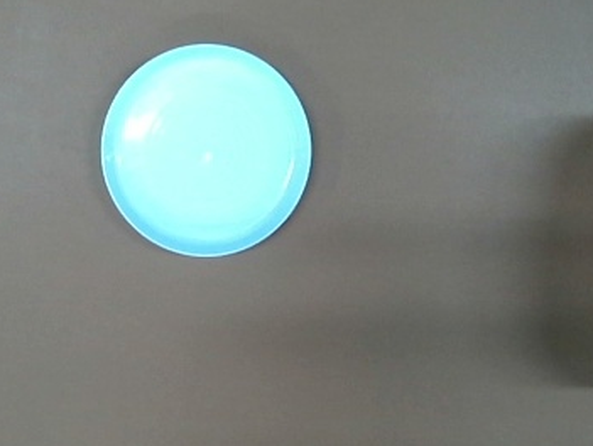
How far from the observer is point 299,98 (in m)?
0.602

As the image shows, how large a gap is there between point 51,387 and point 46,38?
32.3cm

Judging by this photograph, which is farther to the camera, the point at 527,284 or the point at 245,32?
the point at 527,284

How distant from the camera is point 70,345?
0.591 m

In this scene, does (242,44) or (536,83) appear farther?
(536,83)

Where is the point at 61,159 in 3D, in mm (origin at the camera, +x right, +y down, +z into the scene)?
(-213, -58, 577)

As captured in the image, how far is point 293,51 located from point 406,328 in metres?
0.277

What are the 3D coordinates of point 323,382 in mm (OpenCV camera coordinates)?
(25, 152, 626)

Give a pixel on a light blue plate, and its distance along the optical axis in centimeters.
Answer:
(206, 149), 58.8 centimeters

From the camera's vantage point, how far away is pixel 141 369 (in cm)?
60.1

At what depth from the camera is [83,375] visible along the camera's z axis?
59.5cm

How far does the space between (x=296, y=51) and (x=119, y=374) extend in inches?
13.36

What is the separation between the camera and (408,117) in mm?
616

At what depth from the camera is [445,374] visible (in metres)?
0.641

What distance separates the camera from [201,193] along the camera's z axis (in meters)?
0.591

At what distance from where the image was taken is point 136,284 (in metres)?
0.595

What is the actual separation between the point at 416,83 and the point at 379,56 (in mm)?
42

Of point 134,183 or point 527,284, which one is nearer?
point 134,183
